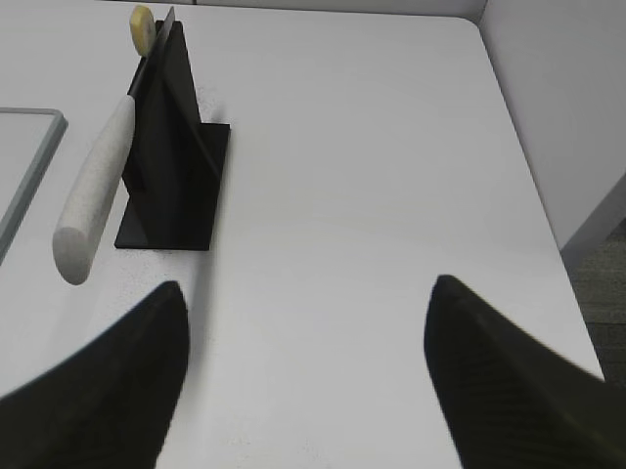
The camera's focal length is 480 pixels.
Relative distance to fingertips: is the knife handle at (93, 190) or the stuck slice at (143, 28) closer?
The knife handle.
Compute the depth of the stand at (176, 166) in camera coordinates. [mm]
Roughly 402 mm.
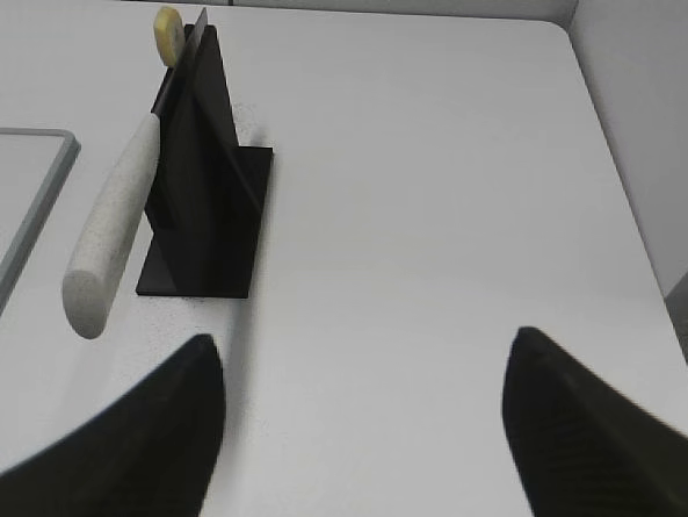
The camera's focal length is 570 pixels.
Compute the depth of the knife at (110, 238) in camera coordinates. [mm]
Roughly 249 mm.
